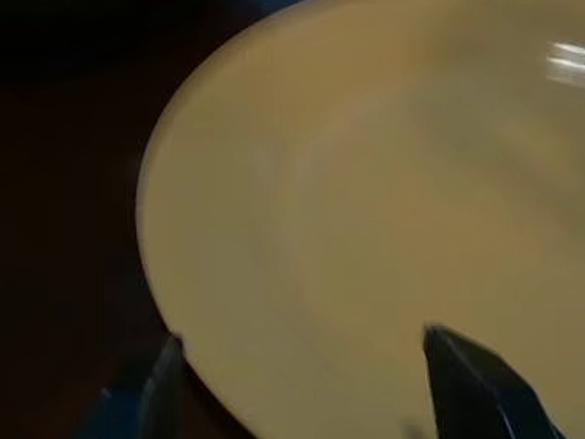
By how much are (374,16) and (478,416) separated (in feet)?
0.58

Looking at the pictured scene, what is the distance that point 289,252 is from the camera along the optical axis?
6.96 inches

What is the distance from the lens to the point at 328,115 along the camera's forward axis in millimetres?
217

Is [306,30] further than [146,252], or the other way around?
[306,30]

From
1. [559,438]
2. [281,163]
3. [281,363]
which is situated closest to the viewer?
[559,438]

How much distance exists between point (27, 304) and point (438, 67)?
15.8cm

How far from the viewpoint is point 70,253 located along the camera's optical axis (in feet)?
0.60

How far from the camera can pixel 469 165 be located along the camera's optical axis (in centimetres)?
20.2

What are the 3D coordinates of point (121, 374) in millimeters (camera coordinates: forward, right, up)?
(90, -25, -23)

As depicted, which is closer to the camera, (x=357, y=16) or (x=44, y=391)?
(x=44, y=391)

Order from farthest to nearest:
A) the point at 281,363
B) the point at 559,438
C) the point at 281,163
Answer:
the point at 281,163 > the point at 281,363 > the point at 559,438

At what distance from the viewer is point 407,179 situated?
198 mm

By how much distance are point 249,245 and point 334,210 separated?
3.1 centimetres

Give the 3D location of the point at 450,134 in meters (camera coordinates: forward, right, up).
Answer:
(0.211, 0.051, 0.027)

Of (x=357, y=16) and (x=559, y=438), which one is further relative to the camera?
(x=357, y=16)

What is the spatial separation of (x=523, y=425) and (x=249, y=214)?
0.376ft

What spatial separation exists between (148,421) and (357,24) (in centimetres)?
18.2

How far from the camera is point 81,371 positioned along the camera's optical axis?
156 mm

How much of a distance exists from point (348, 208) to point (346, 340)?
4.8cm

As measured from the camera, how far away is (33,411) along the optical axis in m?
0.15

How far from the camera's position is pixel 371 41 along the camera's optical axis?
0.23 meters

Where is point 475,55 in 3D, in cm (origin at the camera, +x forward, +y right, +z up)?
(23.2, 6.4, 5.7)

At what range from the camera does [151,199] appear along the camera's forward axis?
0.559 feet
